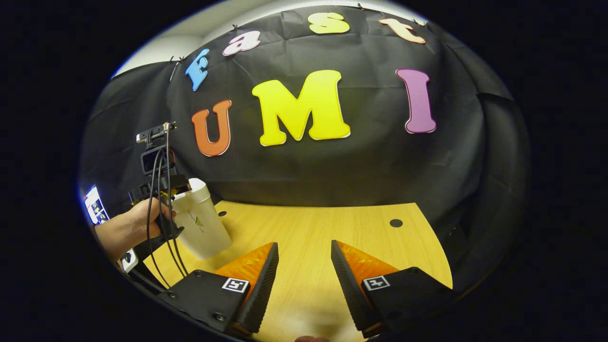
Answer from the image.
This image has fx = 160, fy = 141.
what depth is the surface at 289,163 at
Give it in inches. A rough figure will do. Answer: 23 in.
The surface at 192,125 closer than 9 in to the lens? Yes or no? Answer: No
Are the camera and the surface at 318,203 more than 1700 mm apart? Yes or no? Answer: No
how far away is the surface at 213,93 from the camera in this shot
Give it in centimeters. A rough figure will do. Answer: Around 51 cm.
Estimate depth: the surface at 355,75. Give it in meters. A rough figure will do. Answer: It's about 0.38 m away.
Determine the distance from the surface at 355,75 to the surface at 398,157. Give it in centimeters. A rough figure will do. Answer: Roughly 36 cm in a straight line.
